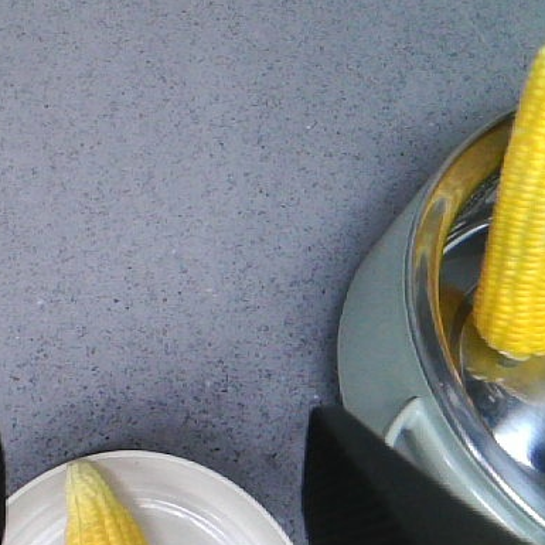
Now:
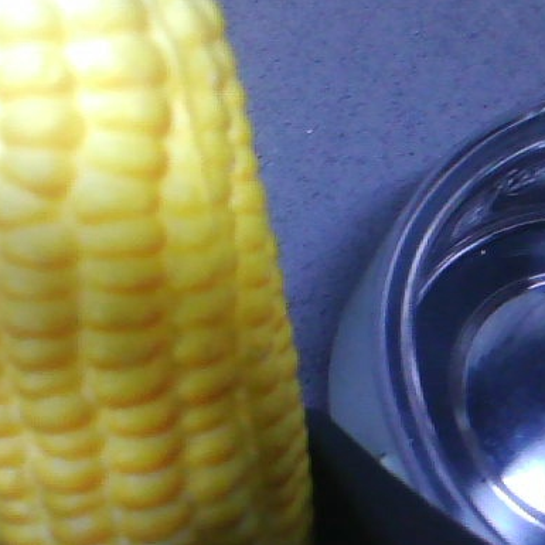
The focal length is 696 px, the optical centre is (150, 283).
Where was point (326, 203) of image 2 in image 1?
[325, 192]
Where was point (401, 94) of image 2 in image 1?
[391, 100]
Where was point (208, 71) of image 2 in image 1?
moved
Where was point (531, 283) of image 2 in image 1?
hidden
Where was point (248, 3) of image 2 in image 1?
[252, 6]
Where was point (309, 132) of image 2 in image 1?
[309, 127]
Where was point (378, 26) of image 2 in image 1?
[371, 38]
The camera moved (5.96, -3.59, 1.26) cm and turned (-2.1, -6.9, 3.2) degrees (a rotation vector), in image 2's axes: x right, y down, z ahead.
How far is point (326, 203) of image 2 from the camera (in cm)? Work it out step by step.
In image 1: (325, 192)
Lens distortion: small
Corrected for the turn = (325, 192) rotated by (2.1, 6.9, -3.2) degrees = (412, 149)
Shift in x = 412 - 326 = 86 px
Pixels from centre = 412 - 150 = 262 px
Depth = (focal length * move right - pixels from centre * move ahead) / shift = (696 * 5.96 - 262 * 1.26) / 86 = (4148.16 - 330.12) / 86 = 3818.04 / 86 = 44.4 cm
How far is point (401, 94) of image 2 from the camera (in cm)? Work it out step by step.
In image 1: (391, 100)
Lens distortion: small
Corrected for the turn = (391, 100) rotated by (2.1, 6.9, -3.2) degrees = (480, 46)
Shift in x = 480 - 401 = 79 px
Pixels from centre = 480 - 150 = 330 px
Depth = (focal length * move right - pixels from centre * move ahead) / shift = (696 * 5.96 - 330 * 1.26) / 79 = (4148.16 - 415.8) / 79 = 3732.36 / 79 = 47.2 cm
